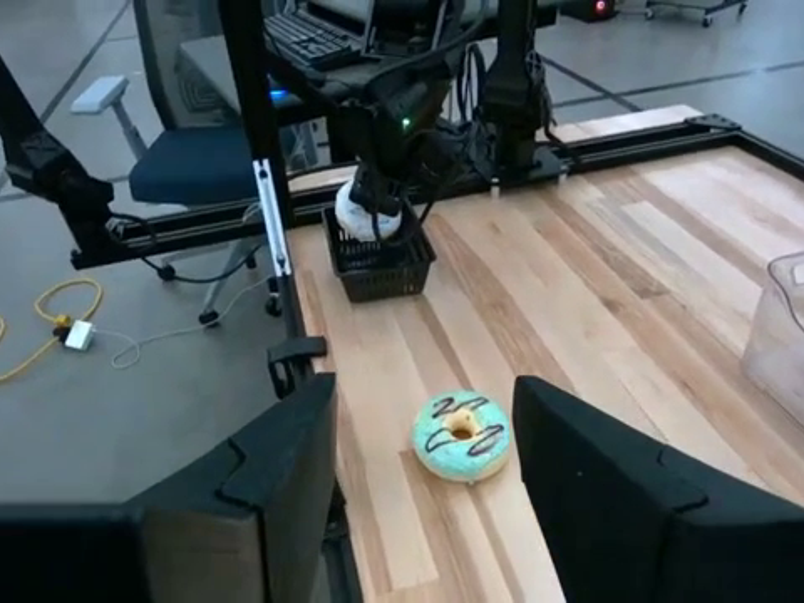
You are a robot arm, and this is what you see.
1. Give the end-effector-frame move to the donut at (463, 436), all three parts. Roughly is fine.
62 mm to the right, then 212 mm down, then 299 mm forward
